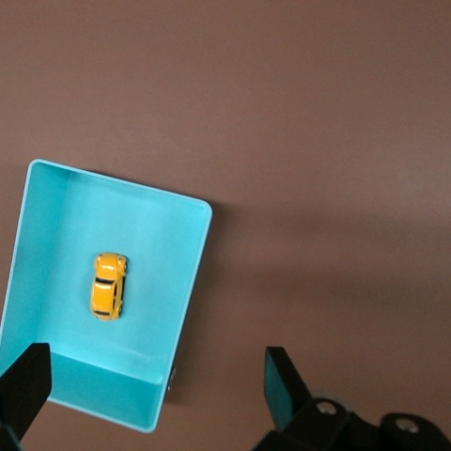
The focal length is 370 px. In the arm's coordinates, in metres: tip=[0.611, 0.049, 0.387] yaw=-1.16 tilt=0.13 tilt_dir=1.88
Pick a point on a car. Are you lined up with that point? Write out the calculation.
Car: pixel (107, 287)
Going straight down, the gripper lands at: (208, 250)
Error right in the picture ≈ -0.148 m
Error up in the picture ≈ -0.049 m
Picture right, in the arm's axes = (cos(yaw), sin(yaw)) = (cos(-1.16), sin(-1.16)) = (0.399, -0.917)
Picture up, in the arm's axes = (-sin(yaw), cos(yaw)) = (0.917, 0.399)
Move = error right × picture right + error up × picture up = -0.148 × (0.399, -0.917) + (-0.049) × (0.917, 0.399) = (-0.104, 0.116) m
Goal = tip + move = (0.611, 0.049) + (-0.104, 0.116) = (0.507, 0.165) m
Length of the move = √((-0.104)² + 0.116²) = 0.156 m
Lined up (within 0.02 m)? 0.156 ≥ 0.02, so no
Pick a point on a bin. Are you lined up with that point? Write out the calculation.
Bin: pixel (47, 203)
Going straight down, the gripper lands at: (208, 250)
Error right in the picture ≈ -0.228 m
Error up in the picture ≈ 0.077 m
Picture right, in the arm's axes = (cos(yaw), sin(yaw)) = (cos(-1.16), sin(-1.16)) = (0.399, -0.917)
Picture up, in the arm's axes = (-sin(yaw), cos(yaw)) = (0.917, 0.399)
Move = error right × picture right + error up × picture up = -0.228 × (0.399, -0.917) + 0.077 × (0.917, 0.399) = (-0.020, 0.240) m
Goal = tip + move = (0.611, 0.049) + (-0.020, 0.240) = (0.591, 0.289) m
Length of the move = √((-0.020)² + 0.240²) = 0.241 m
Lined up (within 0.02 m)? 0.241 ≥ 0.02, so no
